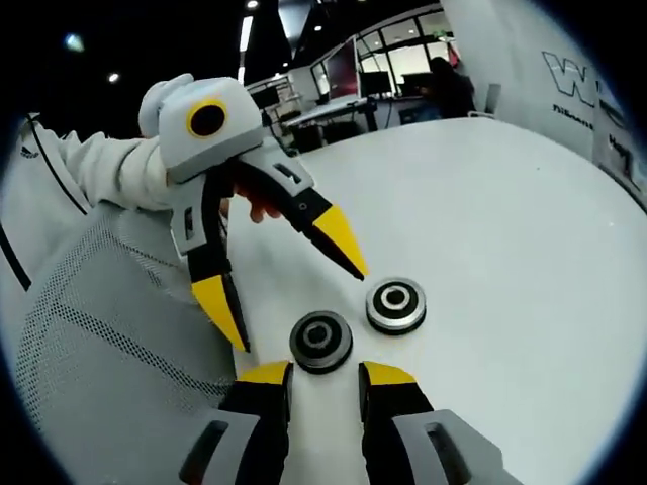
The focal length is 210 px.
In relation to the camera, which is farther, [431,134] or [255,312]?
[431,134]

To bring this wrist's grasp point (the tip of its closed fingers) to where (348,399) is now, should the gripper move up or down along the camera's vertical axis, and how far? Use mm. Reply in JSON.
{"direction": "down", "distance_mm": 29}

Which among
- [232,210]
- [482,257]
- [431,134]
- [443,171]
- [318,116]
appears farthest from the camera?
[318,116]

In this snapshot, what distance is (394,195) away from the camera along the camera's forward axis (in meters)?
0.27

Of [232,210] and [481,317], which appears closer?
[481,317]

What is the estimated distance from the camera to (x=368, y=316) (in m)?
0.15

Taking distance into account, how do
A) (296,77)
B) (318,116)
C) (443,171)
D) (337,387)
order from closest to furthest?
(337,387) → (443,171) → (318,116) → (296,77)

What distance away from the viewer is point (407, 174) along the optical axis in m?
0.31

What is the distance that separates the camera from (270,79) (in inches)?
134.39

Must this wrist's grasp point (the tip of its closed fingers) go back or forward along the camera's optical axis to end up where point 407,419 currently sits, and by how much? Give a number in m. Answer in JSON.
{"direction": "back", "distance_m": 0.075}

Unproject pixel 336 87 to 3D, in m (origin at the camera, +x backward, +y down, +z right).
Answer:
(-0.637, -0.658, 0.038)

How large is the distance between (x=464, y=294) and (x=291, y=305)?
0.482 ft

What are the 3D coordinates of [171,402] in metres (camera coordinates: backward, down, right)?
(-0.104, 0.113, -0.120)

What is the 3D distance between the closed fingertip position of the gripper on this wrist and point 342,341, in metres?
0.01

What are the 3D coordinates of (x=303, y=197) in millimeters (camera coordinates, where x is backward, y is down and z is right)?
(-140, -40, -15)

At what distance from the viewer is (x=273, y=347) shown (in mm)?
157

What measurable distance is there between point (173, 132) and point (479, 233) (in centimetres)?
27.5

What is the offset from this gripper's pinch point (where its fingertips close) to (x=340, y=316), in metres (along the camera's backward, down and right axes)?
(-0.018, -0.021, 0.005)

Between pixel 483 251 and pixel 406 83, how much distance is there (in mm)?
2530

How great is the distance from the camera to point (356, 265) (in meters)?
0.13

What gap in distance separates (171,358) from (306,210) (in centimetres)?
19.0

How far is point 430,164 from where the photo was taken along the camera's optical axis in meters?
0.33

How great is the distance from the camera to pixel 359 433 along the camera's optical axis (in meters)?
0.10

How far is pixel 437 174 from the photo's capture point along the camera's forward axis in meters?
0.29

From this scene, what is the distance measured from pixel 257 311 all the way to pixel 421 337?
0.14 metres

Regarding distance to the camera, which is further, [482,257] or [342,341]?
[482,257]

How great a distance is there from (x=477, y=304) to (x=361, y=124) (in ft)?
6.88
